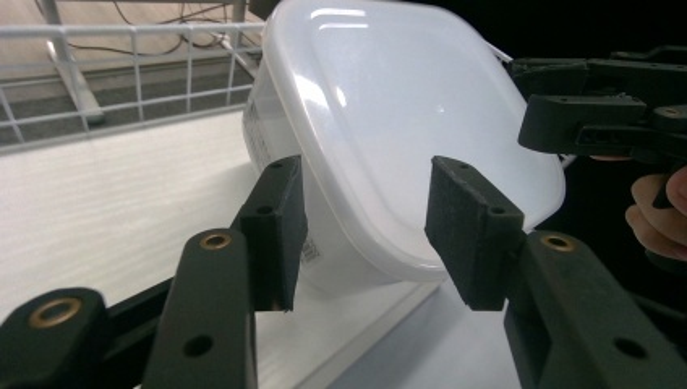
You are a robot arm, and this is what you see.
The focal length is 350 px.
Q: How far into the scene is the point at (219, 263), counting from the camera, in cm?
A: The point at (219, 263) sits about 7.0 centimeters away.
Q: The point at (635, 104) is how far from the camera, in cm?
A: Roughly 14.1 centimeters from the viewpoint.
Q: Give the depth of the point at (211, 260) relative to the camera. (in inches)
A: Around 2.8 inches.
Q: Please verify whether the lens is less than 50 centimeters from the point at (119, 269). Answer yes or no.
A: Yes.
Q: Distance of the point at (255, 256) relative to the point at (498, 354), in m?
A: My estimate is 0.404 meters.
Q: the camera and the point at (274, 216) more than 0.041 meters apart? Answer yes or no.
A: Yes.
